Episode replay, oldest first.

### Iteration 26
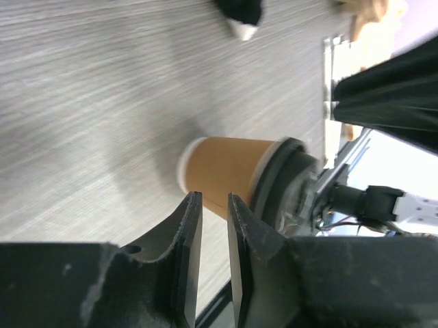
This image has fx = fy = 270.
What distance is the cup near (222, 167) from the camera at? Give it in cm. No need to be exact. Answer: 21 centimetres
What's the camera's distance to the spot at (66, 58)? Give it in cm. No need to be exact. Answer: 16 centimetres
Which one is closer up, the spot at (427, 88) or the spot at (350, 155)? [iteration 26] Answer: The spot at (427, 88)

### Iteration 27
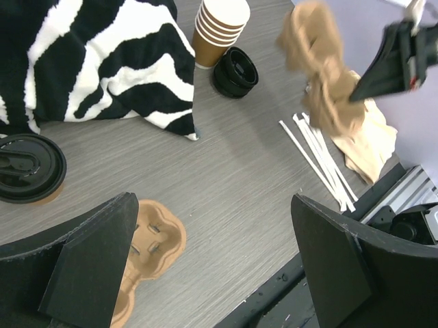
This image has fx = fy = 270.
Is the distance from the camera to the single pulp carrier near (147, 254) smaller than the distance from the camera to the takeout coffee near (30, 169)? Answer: No
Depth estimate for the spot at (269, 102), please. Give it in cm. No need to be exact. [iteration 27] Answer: 63 centimetres
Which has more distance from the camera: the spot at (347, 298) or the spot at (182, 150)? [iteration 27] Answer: The spot at (182, 150)
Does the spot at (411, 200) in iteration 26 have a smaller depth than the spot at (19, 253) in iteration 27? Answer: No
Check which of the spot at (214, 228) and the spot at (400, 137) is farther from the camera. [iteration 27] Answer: The spot at (400, 137)
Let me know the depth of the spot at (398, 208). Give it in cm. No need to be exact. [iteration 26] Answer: 48 centimetres
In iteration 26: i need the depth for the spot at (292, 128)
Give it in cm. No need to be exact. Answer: 40 centimetres
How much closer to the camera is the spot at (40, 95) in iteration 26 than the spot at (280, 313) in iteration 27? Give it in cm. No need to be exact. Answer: 32 centimetres
